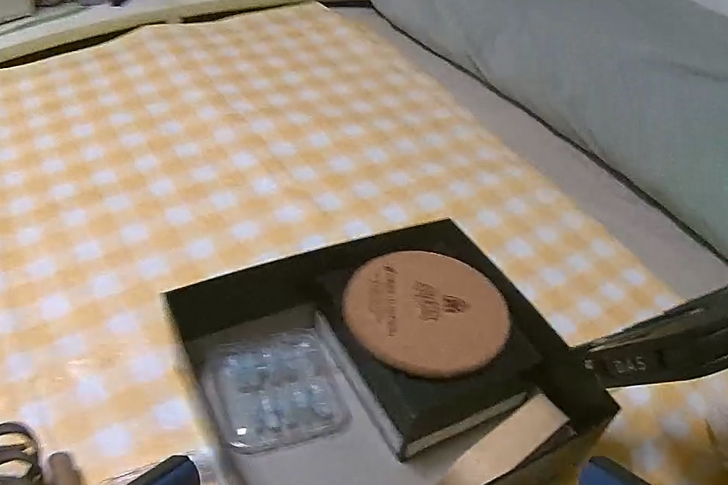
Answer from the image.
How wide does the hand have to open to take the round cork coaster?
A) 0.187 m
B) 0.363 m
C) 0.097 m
C
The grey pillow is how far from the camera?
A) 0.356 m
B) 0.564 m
B
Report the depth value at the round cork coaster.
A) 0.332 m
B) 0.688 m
A
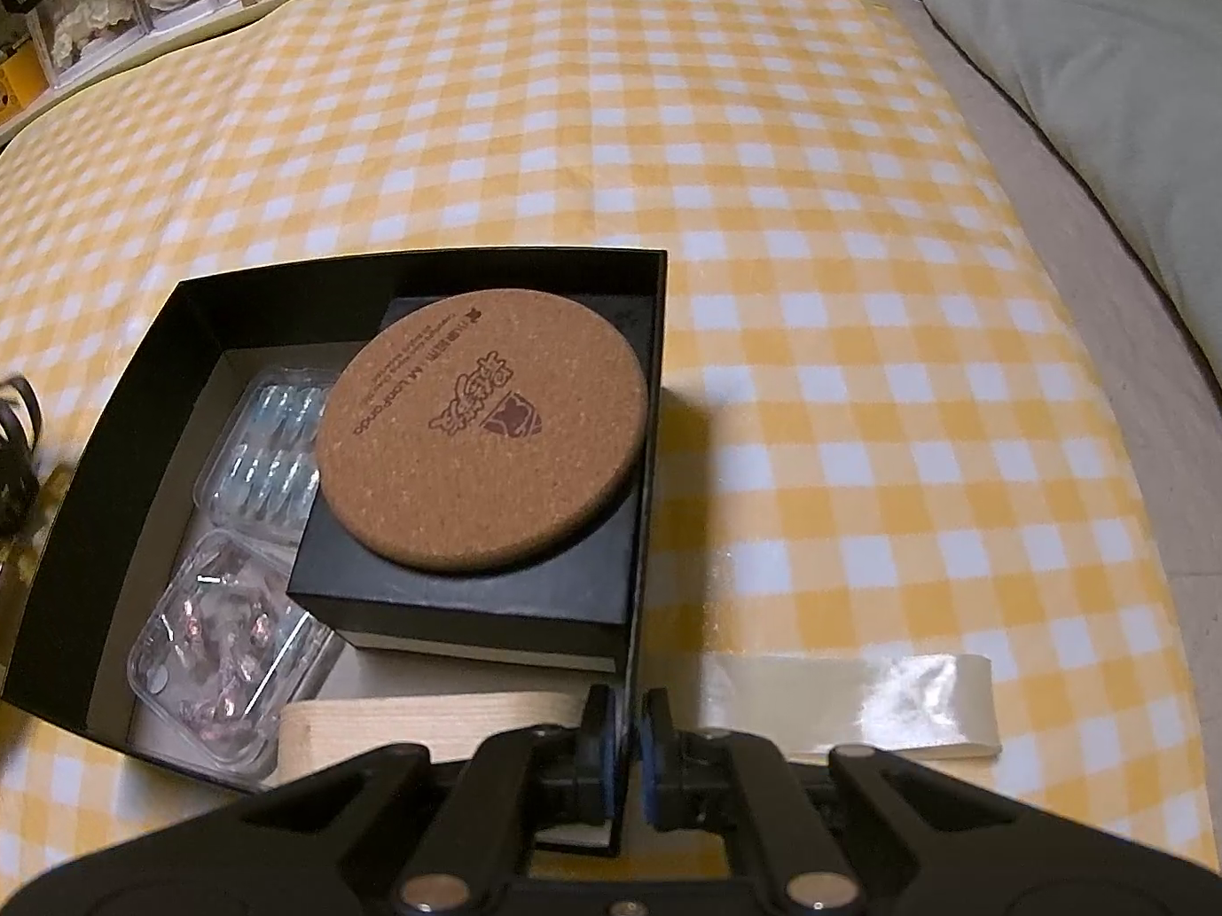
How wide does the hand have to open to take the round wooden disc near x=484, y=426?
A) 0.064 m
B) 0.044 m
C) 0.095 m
C
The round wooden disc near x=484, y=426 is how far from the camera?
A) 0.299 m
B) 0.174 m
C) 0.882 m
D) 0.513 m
B
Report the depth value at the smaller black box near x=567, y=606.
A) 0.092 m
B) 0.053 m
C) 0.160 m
C
